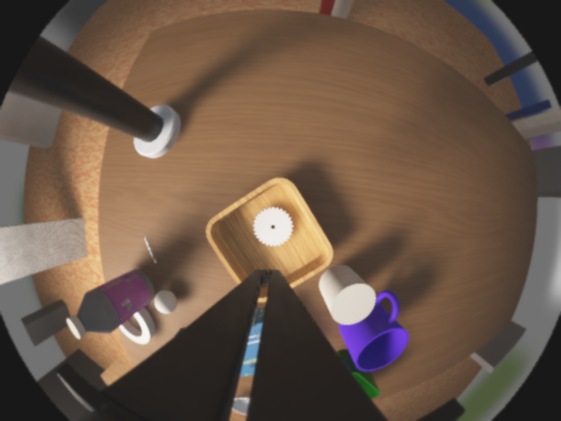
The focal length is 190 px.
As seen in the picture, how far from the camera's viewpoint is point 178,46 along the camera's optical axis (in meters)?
0.237

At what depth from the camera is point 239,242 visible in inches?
9.89

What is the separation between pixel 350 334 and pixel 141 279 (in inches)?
13.65

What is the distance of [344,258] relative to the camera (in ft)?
0.840

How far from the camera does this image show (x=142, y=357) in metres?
0.267

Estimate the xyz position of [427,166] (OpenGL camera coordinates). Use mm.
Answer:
(262, 79, -250)

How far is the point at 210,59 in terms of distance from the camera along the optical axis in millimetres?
241

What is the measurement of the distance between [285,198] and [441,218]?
0.967 feet

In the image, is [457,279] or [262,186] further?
[457,279]

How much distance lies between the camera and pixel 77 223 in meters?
0.782

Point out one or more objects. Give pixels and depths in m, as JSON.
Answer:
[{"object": "ball", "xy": [165, 302], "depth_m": 0.224}, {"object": "mug", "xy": [371, 329], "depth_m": 0.189}, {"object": "tray", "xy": [255, 253], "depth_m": 0.252}, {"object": "bottle", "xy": [112, 304], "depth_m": 0.156}, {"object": "cylinder", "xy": [346, 295], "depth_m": 0.187}, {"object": "gear", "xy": [271, 232], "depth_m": 0.241}]

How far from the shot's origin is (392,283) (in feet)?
0.848

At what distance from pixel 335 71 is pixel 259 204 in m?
0.258

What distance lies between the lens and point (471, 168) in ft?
0.820

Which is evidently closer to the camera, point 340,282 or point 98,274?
point 340,282

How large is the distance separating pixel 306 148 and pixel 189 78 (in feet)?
0.812

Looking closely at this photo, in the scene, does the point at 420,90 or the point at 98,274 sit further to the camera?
the point at 98,274

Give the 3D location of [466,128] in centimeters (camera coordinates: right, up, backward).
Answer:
(43.7, 19.2, -24.6)
